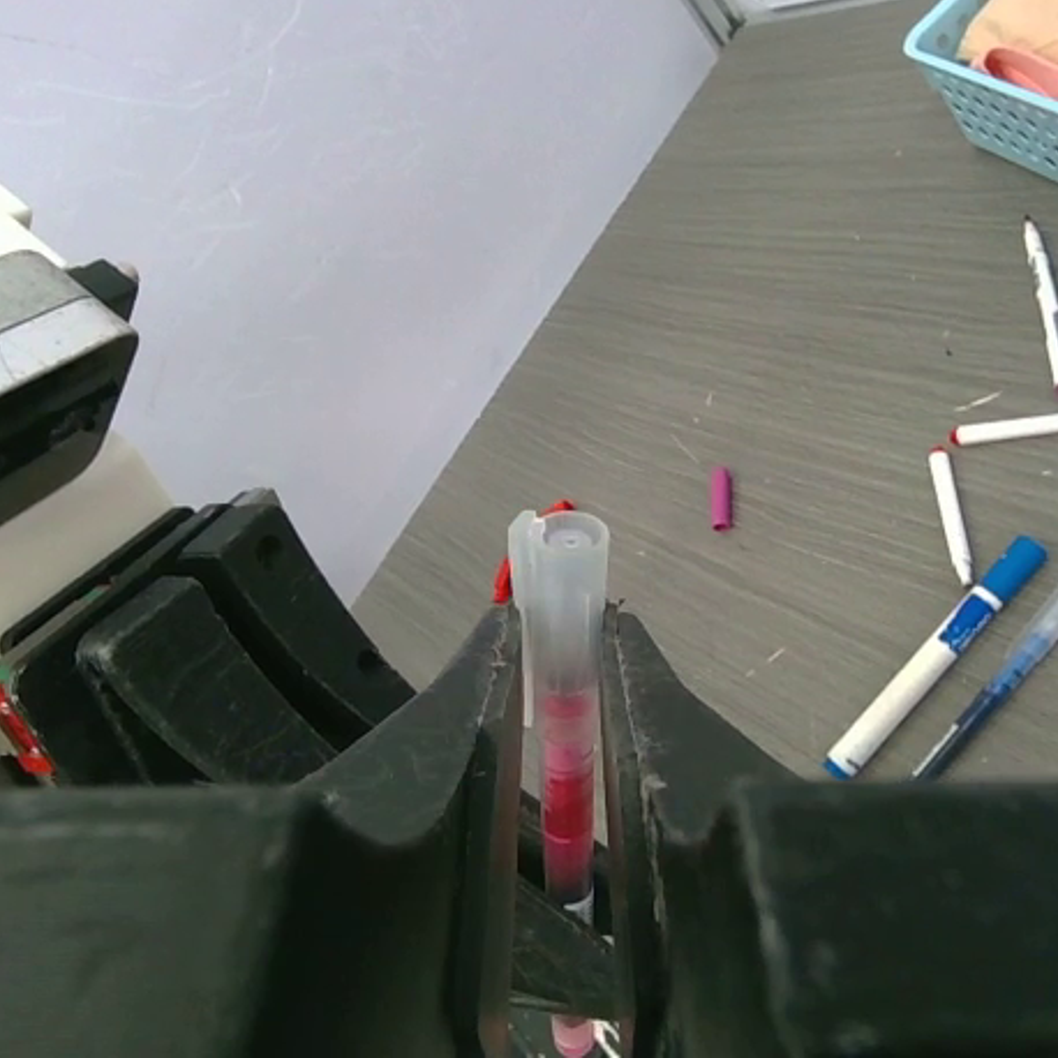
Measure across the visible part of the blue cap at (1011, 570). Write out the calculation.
Real size ≈ 3.0 cm
Edges: (993, 592), (1036, 544)
Apparent size = sqrt((1036 - 993)^2 + (592 - 544)^2) = 64 px
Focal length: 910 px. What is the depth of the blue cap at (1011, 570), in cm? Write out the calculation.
Distance = focal length * real size / apparent size = 910 * 3.0 / 64 = 42.7 cm
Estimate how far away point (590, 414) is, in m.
0.702
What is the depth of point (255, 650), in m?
0.179
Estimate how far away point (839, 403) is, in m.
0.547
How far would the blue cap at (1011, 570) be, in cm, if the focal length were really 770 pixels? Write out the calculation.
Distance = focal length * real size / apparent size = 770 * 3.0 / 64 = 36.1 cm
